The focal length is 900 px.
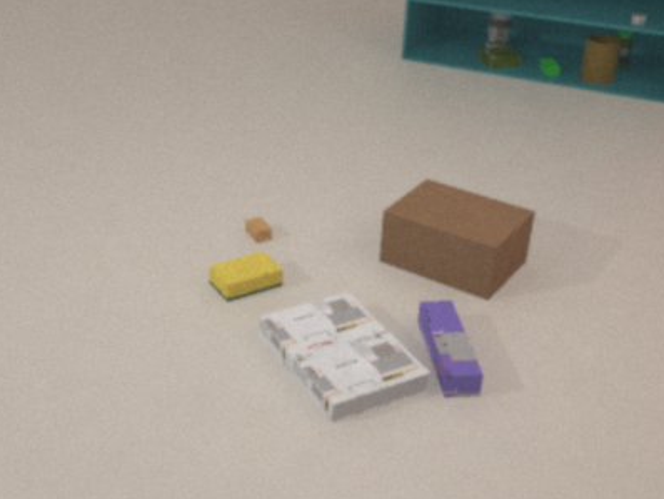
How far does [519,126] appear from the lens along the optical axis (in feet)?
6.712

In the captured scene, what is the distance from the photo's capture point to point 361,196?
1.726 meters

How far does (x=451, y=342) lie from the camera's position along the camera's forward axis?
1267 millimetres

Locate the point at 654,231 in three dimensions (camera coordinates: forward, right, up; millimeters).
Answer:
(1647, 572, 32)

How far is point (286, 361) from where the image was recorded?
4.128 feet

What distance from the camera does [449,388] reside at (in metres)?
1.213

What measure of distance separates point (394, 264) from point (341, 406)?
0.396 m

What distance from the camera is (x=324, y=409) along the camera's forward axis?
1.177m

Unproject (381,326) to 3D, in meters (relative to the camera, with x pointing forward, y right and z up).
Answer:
(1.305, 0.071, -0.111)

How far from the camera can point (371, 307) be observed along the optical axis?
4.596ft

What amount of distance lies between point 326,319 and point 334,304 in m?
0.042

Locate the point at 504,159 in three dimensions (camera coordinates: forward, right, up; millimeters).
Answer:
(1890, 354, 184)

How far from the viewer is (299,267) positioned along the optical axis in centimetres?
149.4

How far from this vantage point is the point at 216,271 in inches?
55.62
